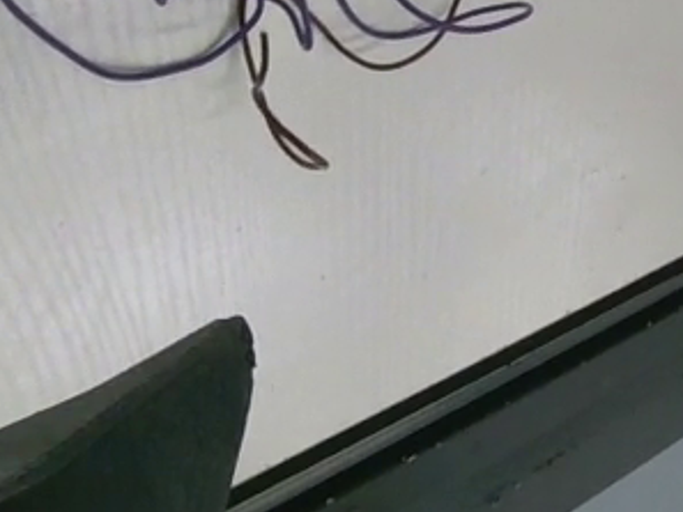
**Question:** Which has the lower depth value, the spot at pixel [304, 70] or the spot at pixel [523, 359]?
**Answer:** Going with the spot at pixel [304, 70].

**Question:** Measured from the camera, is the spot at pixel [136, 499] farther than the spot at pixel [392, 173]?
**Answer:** no

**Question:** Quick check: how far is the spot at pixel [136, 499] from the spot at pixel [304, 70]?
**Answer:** That's roughly 6.7 inches.

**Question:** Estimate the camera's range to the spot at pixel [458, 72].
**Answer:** About 11.3 inches.

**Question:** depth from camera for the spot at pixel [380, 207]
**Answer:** About 11.9 inches.

